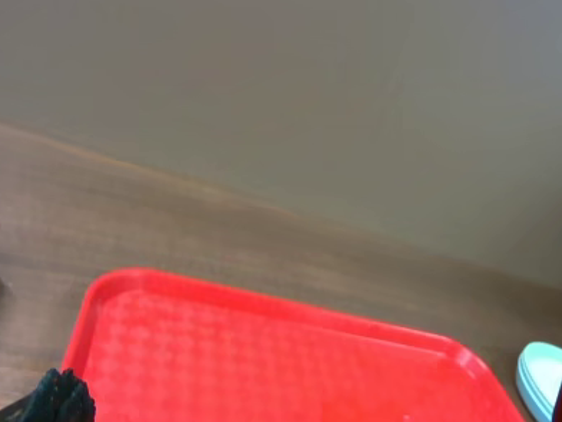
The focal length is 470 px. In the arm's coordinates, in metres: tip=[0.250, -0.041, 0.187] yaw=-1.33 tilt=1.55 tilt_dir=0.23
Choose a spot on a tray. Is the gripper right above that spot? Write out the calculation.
Tray: at (270, 395)
Where the gripper would land: below the image
Error right in the image ≈ 0.046 m
Error up in the image ≈ 0.193 m
Image right, in the arm's axes = (cos(yaw), sin(yaw)) = (cos(-1.33), sin(-1.33)) = (0.238, -0.971)
Image up, in the arm's axes = (-sin(yaw), cos(yaw)) = (0.971, 0.238)
Move = error right * image right + error up * image up = 0.046 * (0.238, -0.971) + 0.193 * (0.971, 0.238) = (0.198, 0.001) m
New position = tip + move = (0.250, -0.041) + (0.198, 0.001) = (0.448, -0.040) m
Length of the move = sqrt(0.198^2 + 0.001^2) = 0.198 m
Lined up (within 0.02 m)? 0.198 >= 0.02, so no
